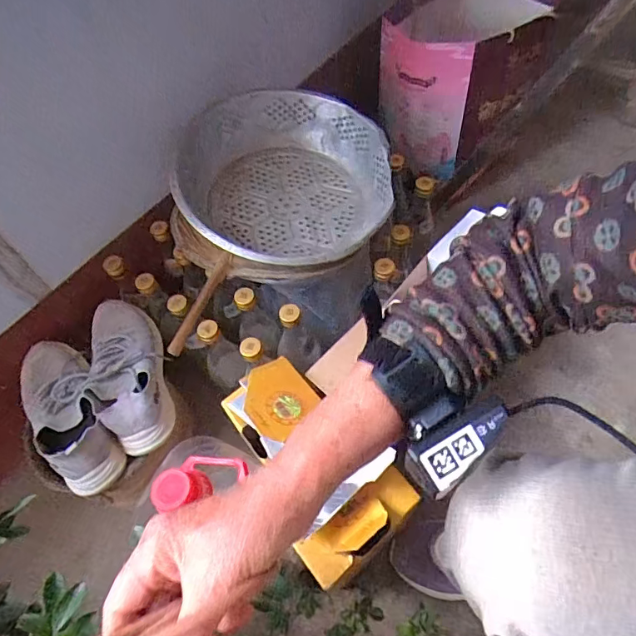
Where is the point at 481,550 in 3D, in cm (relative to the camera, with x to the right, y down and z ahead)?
(11.0, 15.6, 31.3)

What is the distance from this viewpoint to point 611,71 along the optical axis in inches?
38.51

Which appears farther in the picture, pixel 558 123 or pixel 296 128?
pixel 558 123

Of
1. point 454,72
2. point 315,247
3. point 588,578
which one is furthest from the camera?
point 454,72

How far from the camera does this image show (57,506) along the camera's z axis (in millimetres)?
743

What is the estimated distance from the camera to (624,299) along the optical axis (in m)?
0.254

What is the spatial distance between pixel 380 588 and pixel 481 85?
844 mm

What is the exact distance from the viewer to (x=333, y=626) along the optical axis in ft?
2.207

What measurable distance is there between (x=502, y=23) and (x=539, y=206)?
0.962 meters

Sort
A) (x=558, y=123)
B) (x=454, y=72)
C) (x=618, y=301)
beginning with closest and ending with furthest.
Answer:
(x=618, y=301) < (x=454, y=72) < (x=558, y=123)

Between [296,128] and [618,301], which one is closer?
[618,301]

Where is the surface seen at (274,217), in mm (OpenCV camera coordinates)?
(-66, -152, 710)

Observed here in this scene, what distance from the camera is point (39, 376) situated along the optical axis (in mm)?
684

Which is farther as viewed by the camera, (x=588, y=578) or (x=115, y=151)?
(x=115, y=151)

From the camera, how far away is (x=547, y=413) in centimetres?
80.5

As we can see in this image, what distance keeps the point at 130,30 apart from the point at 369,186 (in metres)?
0.386

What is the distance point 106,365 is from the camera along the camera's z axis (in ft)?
2.155

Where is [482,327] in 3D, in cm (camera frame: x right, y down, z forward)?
(10.0, 0.6, 28.4)

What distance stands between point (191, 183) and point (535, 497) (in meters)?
0.554

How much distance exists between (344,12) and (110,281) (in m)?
0.615

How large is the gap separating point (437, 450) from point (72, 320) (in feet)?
2.107

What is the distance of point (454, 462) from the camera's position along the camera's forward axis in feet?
0.912

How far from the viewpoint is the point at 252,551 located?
24.3cm
